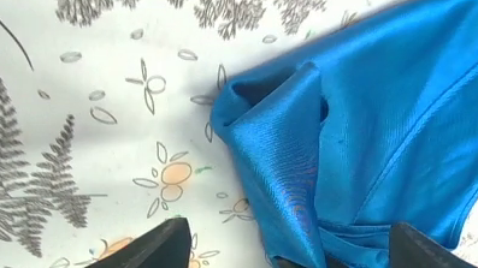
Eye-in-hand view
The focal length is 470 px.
TCP to the blue cloth at pixel (385, 123) along tool axis:
93 millimeters
TCP lateral offset to the blue cloth at pixel (385, 123):
right 49 millimeters
